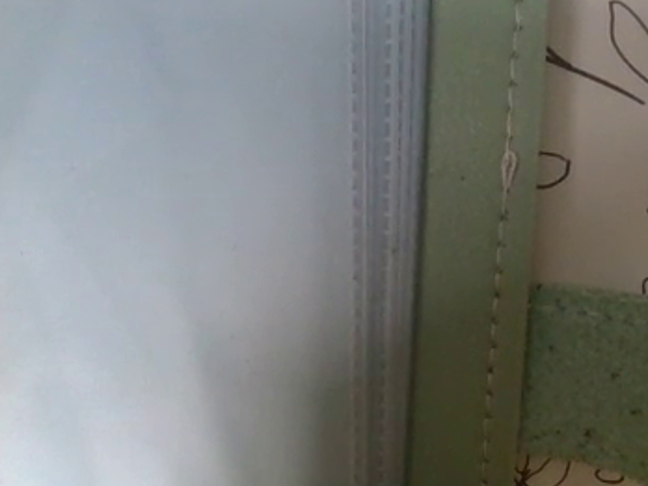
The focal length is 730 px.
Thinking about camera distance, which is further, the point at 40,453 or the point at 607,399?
the point at 40,453

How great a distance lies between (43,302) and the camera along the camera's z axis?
98 millimetres

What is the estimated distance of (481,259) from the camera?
8.3 cm

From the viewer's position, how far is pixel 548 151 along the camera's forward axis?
8.4 cm

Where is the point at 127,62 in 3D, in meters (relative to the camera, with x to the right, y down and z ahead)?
(-0.023, -0.022, 0.091)

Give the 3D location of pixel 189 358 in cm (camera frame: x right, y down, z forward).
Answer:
(-1.7, 1.5, 9.3)

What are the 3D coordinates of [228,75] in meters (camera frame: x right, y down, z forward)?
(-0.011, -0.019, 0.087)

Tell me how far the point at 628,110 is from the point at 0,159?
0.078m

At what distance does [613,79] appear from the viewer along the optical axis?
82mm

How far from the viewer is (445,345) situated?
0.277 ft

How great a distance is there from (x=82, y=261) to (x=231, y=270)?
20 millimetres

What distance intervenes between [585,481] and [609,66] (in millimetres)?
50

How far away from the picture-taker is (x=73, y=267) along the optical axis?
96 mm

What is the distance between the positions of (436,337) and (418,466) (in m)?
0.016

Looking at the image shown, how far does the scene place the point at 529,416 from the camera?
85 millimetres

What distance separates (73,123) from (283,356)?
0.128ft

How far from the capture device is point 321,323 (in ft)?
0.286

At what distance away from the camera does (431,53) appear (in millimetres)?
82

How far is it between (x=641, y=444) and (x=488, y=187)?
34mm
